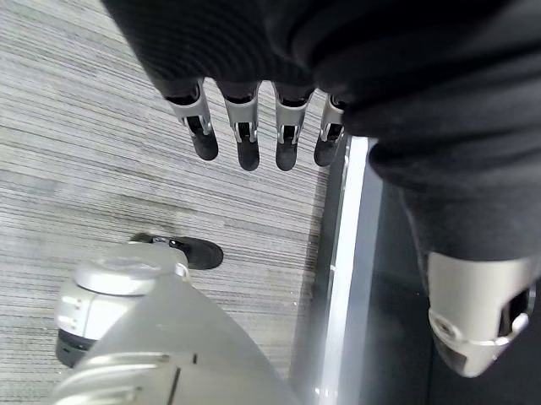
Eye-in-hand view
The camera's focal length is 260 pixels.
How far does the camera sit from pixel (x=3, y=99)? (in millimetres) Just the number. 426
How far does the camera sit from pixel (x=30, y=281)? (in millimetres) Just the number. 438
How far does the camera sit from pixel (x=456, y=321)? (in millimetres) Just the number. 74
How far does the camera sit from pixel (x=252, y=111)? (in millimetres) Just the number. 146
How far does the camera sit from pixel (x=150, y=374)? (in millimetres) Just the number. 93
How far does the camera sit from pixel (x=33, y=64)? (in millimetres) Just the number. 440
